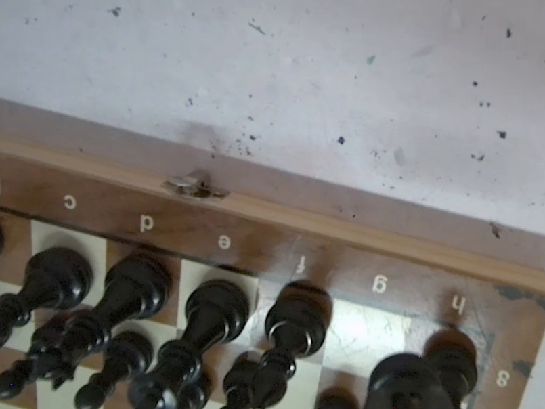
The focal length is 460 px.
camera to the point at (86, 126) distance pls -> 7.0 inches.
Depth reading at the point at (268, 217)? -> 6.0 inches.
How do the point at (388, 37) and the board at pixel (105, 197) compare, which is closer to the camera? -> The point at (388, 37).
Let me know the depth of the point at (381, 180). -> 5.8 inches.
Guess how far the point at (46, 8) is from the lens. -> 6.5 inches.
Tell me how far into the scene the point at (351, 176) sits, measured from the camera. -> 5.9 inches.
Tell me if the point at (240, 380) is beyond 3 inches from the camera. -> Yes.
